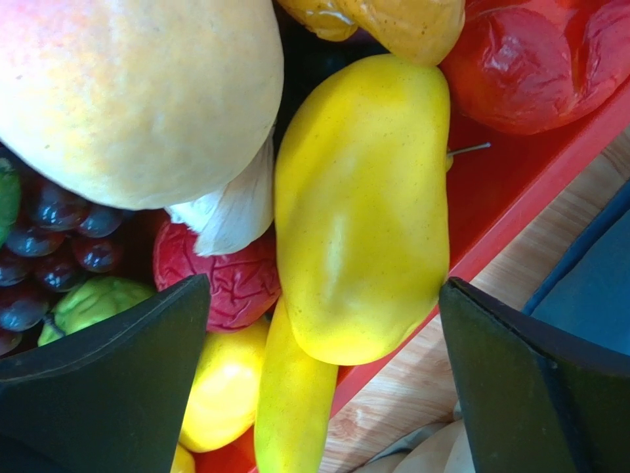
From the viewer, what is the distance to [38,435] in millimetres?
64

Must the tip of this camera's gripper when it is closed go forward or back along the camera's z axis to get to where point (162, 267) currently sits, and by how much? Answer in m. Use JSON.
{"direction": "forward", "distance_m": 0.036}

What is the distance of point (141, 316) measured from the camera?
0.10m

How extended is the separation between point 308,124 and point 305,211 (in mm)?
27

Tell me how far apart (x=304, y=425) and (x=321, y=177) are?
0.354ft

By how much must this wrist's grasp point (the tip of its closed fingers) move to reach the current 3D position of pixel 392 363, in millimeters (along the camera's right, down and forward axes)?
(55, 78, 164)

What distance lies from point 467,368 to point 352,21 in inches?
3.97

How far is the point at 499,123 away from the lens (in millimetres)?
128

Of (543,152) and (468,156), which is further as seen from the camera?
(468,156)

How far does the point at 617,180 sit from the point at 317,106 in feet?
0.70

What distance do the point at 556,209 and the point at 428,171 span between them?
0.17 metres

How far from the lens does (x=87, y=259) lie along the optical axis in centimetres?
17.8

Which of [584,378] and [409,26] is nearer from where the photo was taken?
[584,378]

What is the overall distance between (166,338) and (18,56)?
7.1 centimetres

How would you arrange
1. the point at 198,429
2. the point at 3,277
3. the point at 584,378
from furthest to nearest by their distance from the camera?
the point at 198,429 → the point at 3,277 → the point at 584,378

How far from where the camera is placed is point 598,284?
21.4 cm

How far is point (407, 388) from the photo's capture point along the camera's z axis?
13.00 inches

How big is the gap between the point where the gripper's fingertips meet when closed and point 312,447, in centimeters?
7.6

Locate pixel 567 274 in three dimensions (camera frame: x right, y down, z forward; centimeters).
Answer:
(15.1, 2.2, 24.8)

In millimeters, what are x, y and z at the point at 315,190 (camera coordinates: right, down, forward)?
(0, -14, 133)

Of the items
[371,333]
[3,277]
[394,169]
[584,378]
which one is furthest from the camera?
[3,277]

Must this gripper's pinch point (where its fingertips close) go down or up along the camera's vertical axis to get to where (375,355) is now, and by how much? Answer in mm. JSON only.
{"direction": "down", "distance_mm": 27}

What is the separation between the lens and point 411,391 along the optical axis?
0.33 metres

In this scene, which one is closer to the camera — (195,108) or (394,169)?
(195,108)

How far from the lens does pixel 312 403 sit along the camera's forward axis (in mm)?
183

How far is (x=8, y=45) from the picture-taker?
7.8 cm

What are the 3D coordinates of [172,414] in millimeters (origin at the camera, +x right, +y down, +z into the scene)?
(-39, 49, 117)
